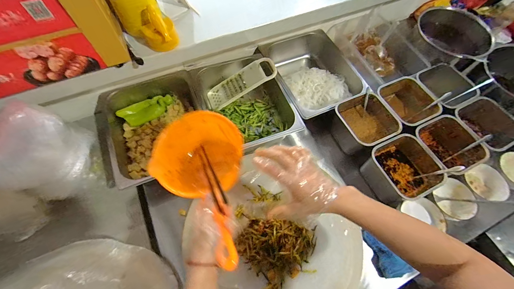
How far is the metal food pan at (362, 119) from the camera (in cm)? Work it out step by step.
Edge pixels: (333, 138), (392, 111)
True size ~ 20.0 cm
Size in pixels = sqrt((392 - 333)**2 + (138 - 111)**2) = 65 px
Focal length ~ 220 px
Depth = focal length * true size / size in pixels = 220 * 20.0 / 65 = 67.7 cm
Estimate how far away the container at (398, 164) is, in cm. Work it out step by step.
Edge pixels: (374, 193), (431, 153)
True size ~ 19.8 cm
Size in pixels = sqrt((431 - 374)**2 + (193 - 153)**2) = 70 px
Depth = focal length * true size / size in pixels = 220 * 19.8 / 70 = 62.2 cm
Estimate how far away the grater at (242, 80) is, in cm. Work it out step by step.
Edge pixels: (208, 102), (274, 63)
True size ~ 25.3 cm
Size in pixels = sqrt((274 - 208)**2 + (102 - 63)**2) = 77 px
Depth = focal length * true size / size in pixels = 220 * 25.3 / 77 = 72.3 cm
